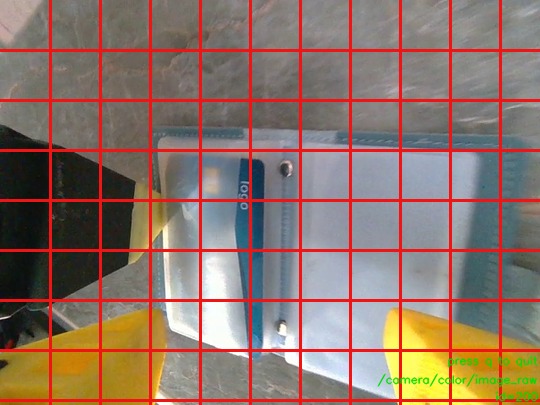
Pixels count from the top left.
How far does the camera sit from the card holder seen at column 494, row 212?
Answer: ~107mm
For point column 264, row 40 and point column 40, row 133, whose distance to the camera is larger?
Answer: point column 40, row 133
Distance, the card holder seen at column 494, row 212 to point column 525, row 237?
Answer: ~12mm
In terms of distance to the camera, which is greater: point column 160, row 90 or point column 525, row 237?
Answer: point column 160, row 90
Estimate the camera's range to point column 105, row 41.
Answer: ~173mm
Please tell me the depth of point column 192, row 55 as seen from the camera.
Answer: ~150mm
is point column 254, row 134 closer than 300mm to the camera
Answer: yes
